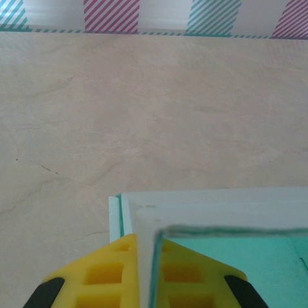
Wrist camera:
Input: depth of the surface at [82, 269]
Give it in cm. Just the number.
Output: 6.6
Input: camera to the surface at [108, 191] distance pls
Give it in cm. Just the number.
Output: 21.6
Input: What's the depth to the surface at [13, 67], in cm? Just the number.
Output: 30.6
Input: From where this photo was taken, how far away is the surface at [183, 130], in cm? Just the number.
Output: 27.8
Input: Find the depth of the surface at [288, 139]. Give it in cm. Just the number.
Output: 29.4
Input: From the camera's point of view, which is nearer: the surface at [300, 33] or the surface at [110, 250]?
Output: surface at [110, 250]
Input: Report the point-to-point distance between the surface at [82, 269] and the surface at [300, 33]. Give it in cm. Just the number.
Output: 59.6
